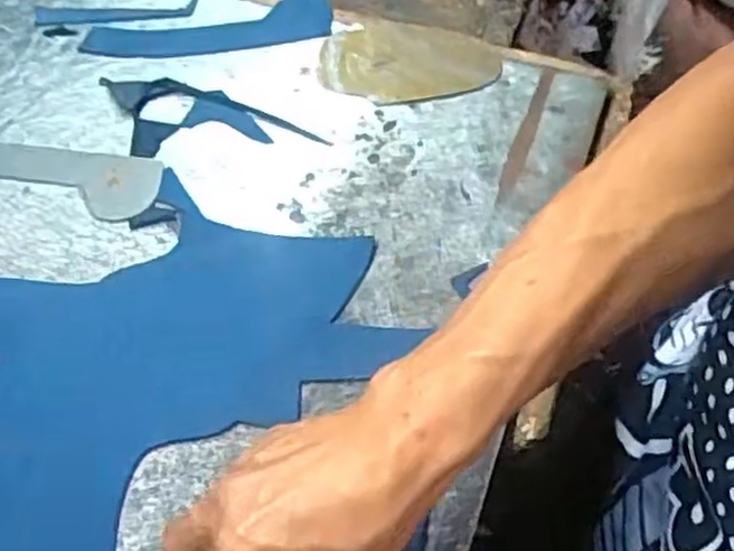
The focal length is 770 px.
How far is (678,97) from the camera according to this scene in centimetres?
33.3

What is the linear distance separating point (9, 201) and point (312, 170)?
8.25 inches

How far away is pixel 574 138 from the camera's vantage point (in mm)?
558

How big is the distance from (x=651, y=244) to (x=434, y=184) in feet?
0.78

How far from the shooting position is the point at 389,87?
0.60 m

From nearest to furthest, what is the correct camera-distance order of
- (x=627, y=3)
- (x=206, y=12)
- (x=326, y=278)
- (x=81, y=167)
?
(x=326, y=278), (x=81, y=167), (x=206, y=12), (x=627, y=3)

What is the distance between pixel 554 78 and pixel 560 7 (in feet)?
2.03

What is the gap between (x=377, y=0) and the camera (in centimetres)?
69.5

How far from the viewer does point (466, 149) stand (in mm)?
560

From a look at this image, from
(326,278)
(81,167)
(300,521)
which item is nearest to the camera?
(300,521)

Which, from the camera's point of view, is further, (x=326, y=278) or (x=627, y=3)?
(x=627, y=3)

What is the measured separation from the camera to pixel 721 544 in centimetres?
33.7

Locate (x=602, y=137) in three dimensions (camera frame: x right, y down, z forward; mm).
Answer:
(178, -104, 568)

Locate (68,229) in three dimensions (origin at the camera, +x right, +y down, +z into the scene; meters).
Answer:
(-0.201, -0.033, 0.533)

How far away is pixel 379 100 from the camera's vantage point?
592 millimetres

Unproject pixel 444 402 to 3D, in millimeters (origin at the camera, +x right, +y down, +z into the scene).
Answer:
(33, 52, 329)

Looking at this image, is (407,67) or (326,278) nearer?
(326,278)

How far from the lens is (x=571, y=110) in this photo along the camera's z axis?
56.9cm

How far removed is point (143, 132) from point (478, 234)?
10.25 inches

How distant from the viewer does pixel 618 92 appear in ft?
1.94

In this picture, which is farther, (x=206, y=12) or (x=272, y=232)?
(x=206, y=12)

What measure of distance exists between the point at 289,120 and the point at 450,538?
1.053ft

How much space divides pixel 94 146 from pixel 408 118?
23.3cm
